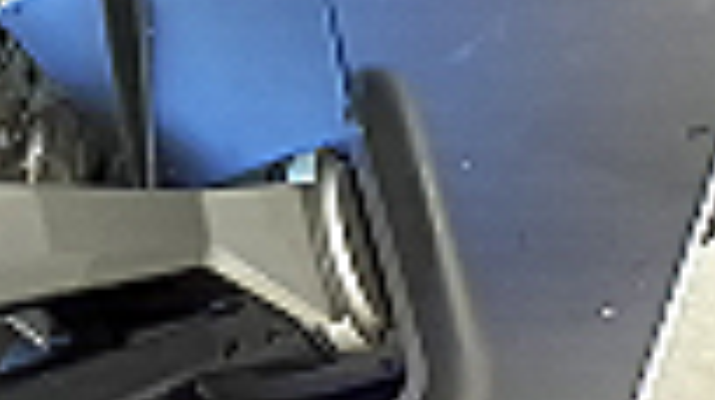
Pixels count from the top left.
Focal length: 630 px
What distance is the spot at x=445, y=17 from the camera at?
approximately 41.0 centimetres
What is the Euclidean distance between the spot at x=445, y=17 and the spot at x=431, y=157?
approximately 9.0 centimetres
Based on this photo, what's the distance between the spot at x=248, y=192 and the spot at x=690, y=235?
approximately 23.9 centimetres
